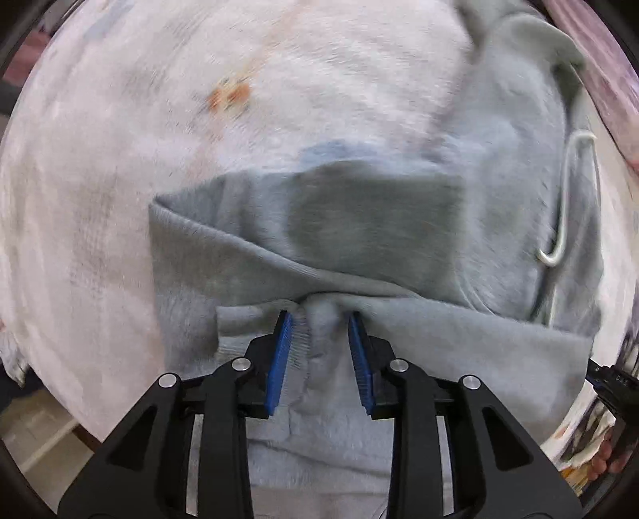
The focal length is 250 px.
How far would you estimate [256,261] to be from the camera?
11.6cm

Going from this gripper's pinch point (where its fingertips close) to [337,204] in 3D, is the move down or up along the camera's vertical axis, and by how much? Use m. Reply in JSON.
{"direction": "up", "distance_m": 0.061}

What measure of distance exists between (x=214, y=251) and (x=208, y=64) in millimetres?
121

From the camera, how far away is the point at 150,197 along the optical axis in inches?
4.65

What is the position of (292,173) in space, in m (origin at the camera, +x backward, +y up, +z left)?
(-0.117, 0.044, 0.014)

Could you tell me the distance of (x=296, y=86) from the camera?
11.4cm

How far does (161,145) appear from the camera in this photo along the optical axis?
0.374 ft

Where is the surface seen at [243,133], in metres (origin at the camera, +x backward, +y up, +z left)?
(-0.117, 0.069, 0.042)

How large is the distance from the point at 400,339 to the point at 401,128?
114 mm

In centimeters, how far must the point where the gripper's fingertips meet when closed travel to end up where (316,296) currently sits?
2.2

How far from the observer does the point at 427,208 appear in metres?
0.109

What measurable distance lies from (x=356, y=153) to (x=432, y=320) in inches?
3.70

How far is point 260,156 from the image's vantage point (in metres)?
0.119

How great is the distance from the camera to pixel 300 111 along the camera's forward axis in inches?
4.61

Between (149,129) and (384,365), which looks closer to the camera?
(384,365)

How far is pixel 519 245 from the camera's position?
118 millimetres

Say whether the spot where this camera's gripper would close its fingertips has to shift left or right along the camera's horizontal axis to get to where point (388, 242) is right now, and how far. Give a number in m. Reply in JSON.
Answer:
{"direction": "right", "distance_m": 0.032}

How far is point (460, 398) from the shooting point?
0.062m

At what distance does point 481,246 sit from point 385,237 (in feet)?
0.194

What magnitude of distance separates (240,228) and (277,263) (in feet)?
0.088

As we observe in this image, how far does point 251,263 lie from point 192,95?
112 millimetres

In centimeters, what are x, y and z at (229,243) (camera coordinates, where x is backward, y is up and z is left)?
(-11.5, 0.8, 4.4)

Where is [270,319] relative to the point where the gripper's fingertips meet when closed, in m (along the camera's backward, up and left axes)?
(0.012, 0.006, 0.024)

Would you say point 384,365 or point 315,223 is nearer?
point 384,365
